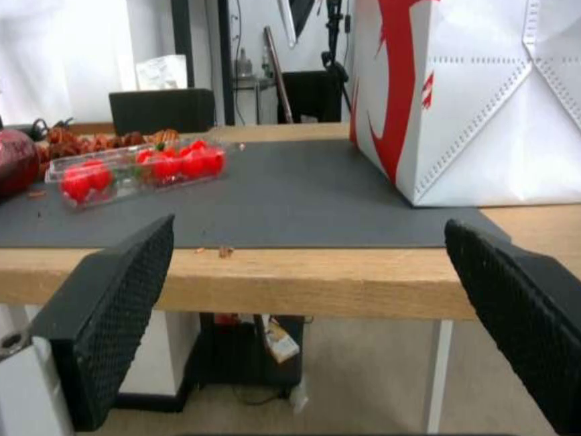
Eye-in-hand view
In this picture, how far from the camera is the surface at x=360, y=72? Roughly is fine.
42 cm from the camera.
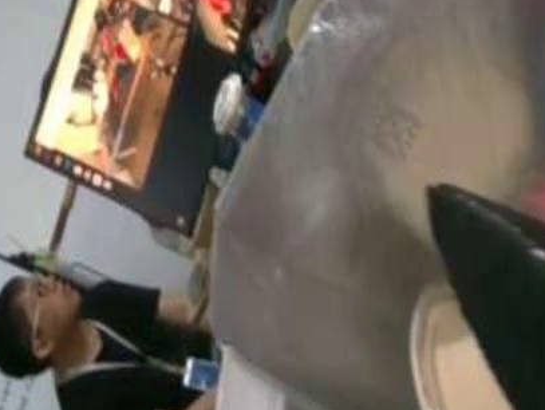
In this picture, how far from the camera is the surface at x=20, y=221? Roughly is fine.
275 cm from the camera.
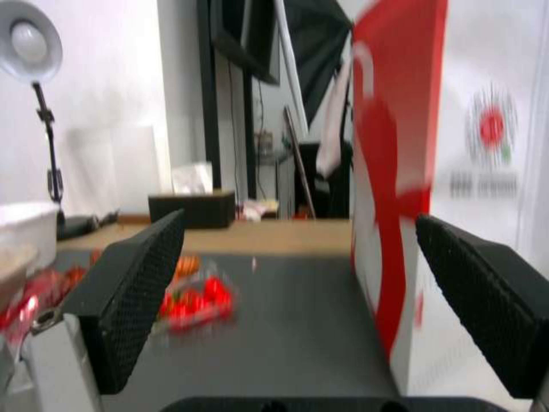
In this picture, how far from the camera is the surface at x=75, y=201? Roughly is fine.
97 cm from the camera.
